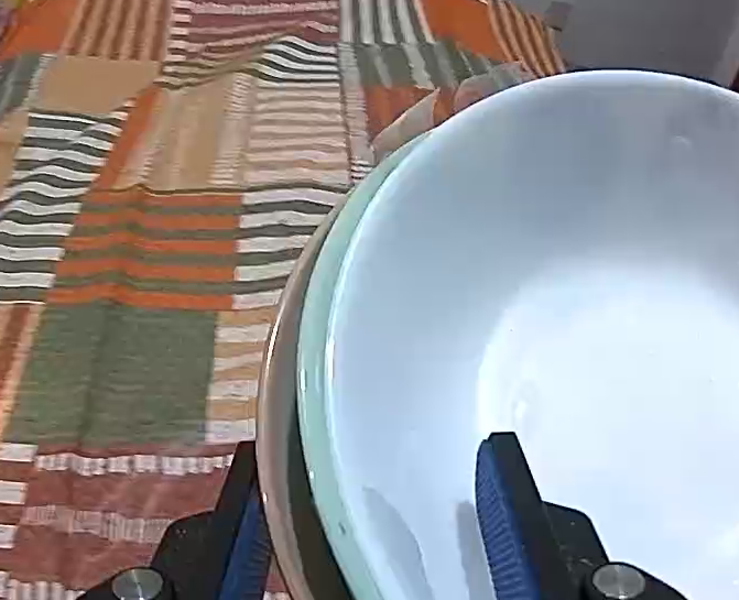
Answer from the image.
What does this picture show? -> A gripper is positioned at the rim of a stack of bowls resting on a colourful patchwork-patterned cloth.
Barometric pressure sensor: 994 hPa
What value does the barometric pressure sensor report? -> 994 hPa
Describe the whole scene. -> A stack of round dishes, with a white interior on top and mint green and brownish rims showing at the side, sits on a patterned cloth. The cloth has striped and plain patches in orange, green, tan, white and reddish brown. Two dark gripper fingers with blue ridged pads reach in from the bottom, one on either side of the stacked rims.
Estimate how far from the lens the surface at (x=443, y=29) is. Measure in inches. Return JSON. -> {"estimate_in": 29}
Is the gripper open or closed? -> The gripper is open.
